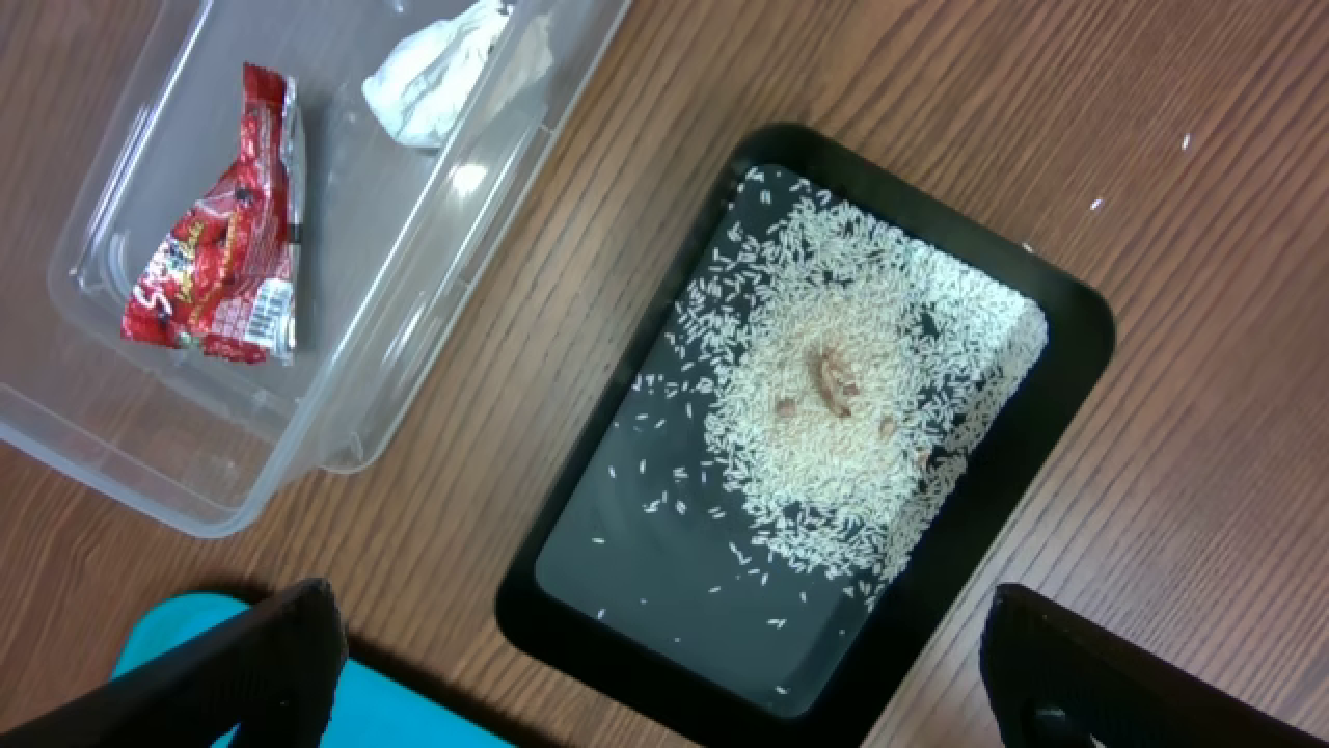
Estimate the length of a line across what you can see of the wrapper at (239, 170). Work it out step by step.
Actual span ≈ 13.2 cm
Edge pixels: (203, 355), (260, 68)
Apparent span = √((260 - 203)² + (355 - 68)²) = 293 px
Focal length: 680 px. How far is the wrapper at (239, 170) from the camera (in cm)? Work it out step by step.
Distance from the camera = focal length · actual span / apparent span = 680 · 13.2 / 293 = 30.6 cm
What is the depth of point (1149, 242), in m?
0.321
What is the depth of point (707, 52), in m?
0.318
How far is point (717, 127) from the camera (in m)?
0.322
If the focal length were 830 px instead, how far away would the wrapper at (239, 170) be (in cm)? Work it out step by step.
Distance from the camera = focal length · actual span / apparent span = 830 · 13.2 / 293 = 37.4 cm
